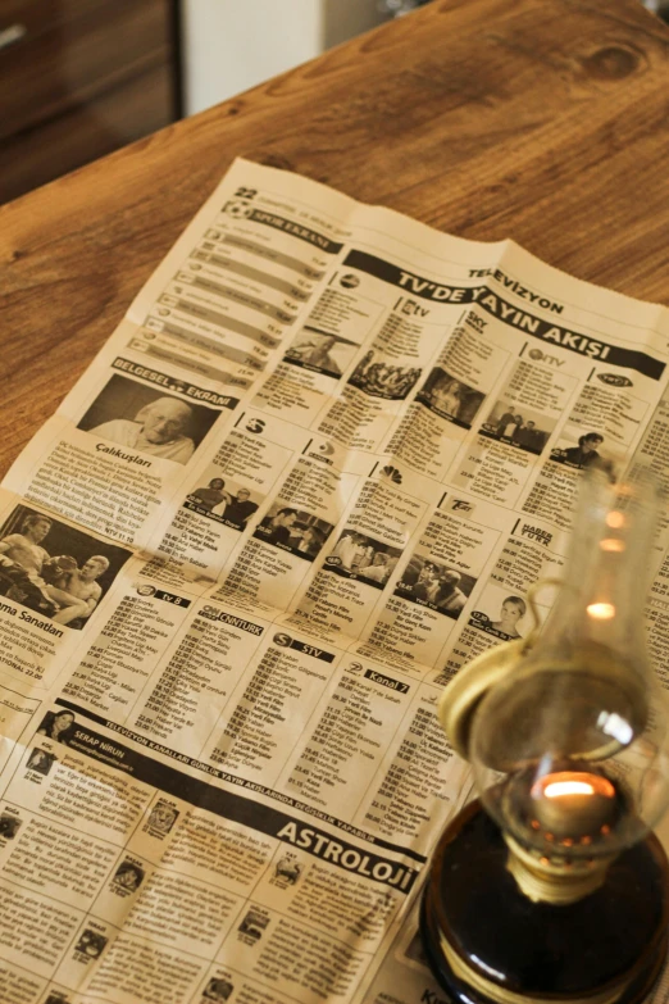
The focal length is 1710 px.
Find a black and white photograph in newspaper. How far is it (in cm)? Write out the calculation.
Location: (148, 419)
Opposite edges: (90, 407), (206, 432)
Size in the image = sqrt((206 - 90)^2 + (432 - 407)^2) = 119 px
Real size: about 6.2 cm
Distance = focal length * real size / size in the image = 1710 * 6.2 / 119 = 89.1 cm
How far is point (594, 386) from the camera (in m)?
0.905
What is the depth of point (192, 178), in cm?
98.9
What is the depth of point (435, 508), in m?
0.862
